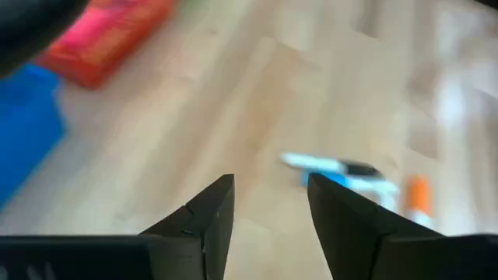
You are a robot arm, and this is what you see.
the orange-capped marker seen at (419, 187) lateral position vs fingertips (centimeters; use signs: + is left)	-14.4
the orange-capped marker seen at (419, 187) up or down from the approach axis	down
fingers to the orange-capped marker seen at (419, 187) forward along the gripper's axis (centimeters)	10.5
